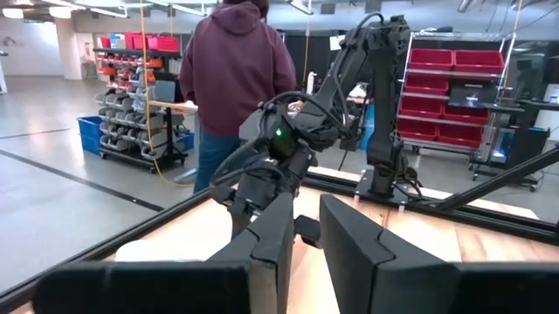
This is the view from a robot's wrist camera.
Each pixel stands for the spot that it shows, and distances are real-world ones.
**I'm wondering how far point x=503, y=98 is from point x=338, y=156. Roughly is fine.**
2.0 meters

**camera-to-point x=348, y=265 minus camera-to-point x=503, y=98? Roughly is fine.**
-3.2 meters

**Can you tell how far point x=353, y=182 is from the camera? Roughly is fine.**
0.8 meters

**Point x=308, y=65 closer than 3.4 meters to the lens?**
no

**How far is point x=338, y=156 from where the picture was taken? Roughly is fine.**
3.8 meters

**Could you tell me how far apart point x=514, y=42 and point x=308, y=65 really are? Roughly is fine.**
2.7 meters

